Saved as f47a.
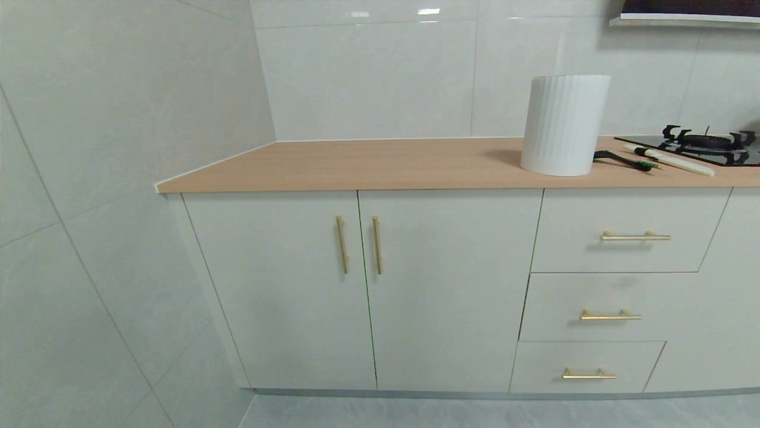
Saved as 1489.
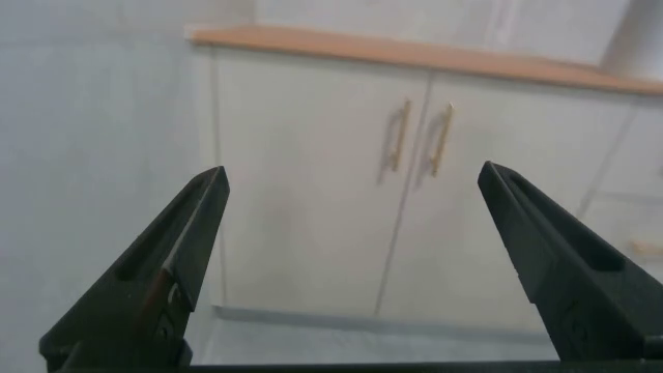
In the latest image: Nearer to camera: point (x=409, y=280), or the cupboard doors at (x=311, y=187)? The cupboard doors at (x=311, y=187), I think.
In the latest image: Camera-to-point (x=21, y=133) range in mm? Around 310 mm.
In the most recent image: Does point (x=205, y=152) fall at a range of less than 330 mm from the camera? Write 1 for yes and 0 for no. 0
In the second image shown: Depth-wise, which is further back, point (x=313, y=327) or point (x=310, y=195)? I think point (x=313, y=327).
